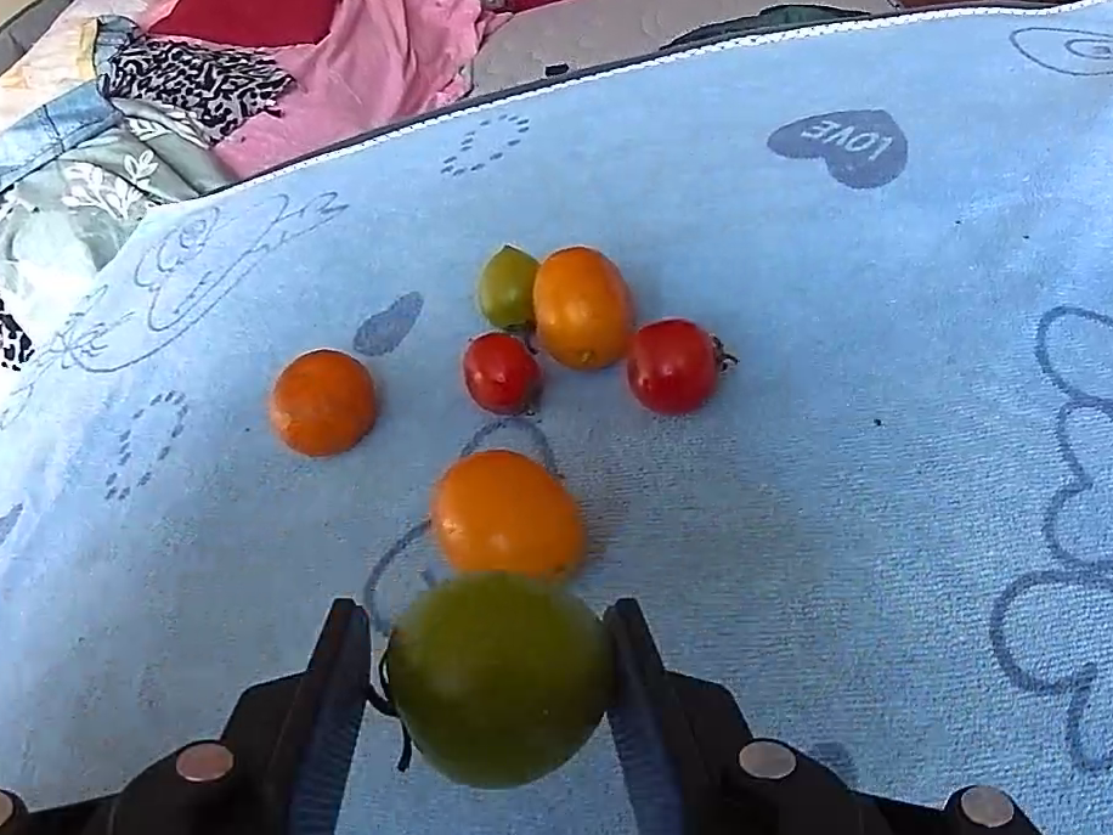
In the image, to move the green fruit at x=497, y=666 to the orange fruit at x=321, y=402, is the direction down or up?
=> up
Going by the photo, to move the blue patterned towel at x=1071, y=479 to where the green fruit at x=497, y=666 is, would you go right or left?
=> left
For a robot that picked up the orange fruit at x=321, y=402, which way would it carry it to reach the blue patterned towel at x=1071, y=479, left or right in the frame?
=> right
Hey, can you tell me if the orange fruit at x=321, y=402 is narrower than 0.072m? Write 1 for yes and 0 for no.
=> 1
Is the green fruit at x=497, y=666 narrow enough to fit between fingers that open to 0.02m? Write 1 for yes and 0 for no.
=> 0
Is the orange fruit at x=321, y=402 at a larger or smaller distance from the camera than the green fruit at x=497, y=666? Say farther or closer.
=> farther
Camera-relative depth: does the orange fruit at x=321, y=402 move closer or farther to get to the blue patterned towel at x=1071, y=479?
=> closer
